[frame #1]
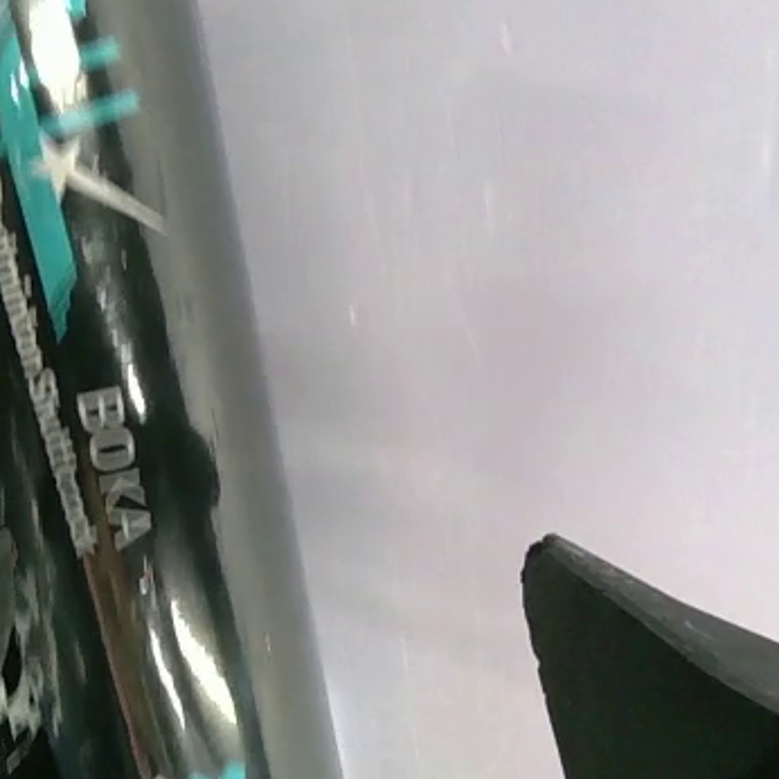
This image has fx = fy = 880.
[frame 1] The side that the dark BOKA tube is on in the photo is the left.
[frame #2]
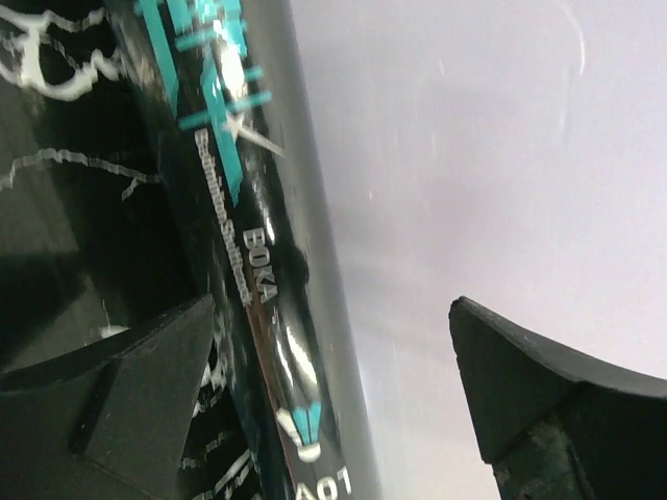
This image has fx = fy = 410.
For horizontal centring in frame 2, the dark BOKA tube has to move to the right.
